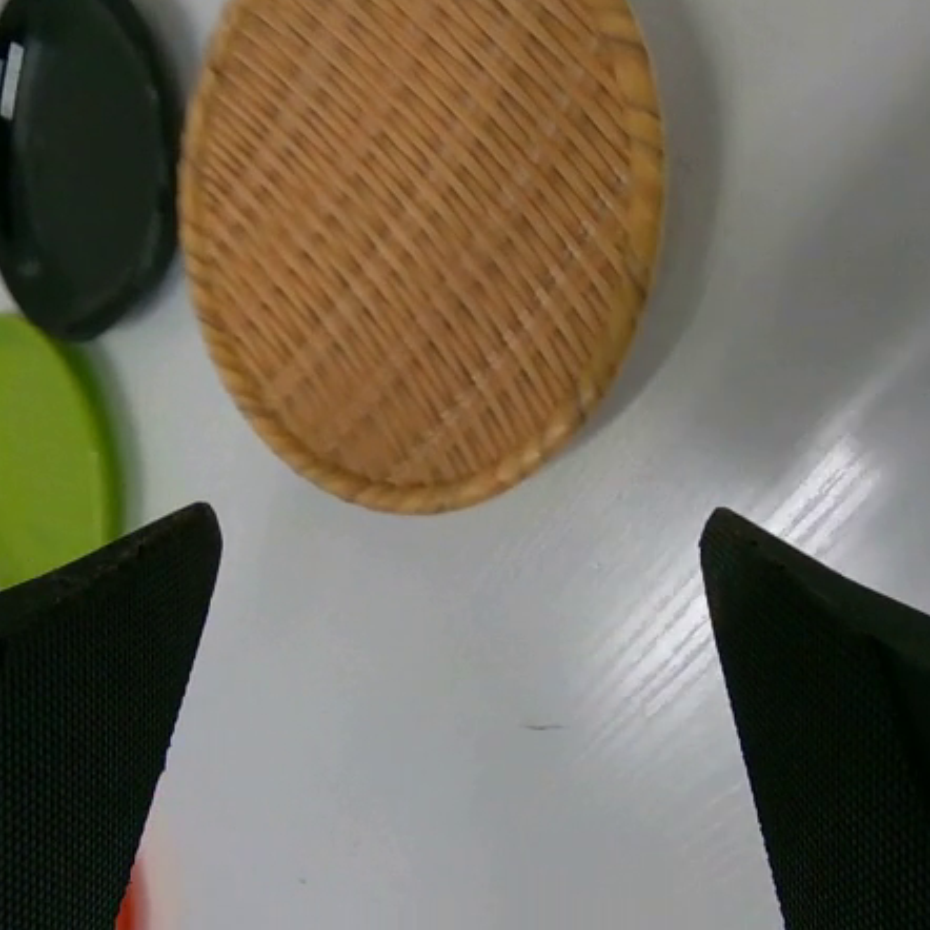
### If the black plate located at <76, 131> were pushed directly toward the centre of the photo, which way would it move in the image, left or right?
Right.

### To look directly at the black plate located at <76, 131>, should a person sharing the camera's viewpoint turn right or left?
Left.

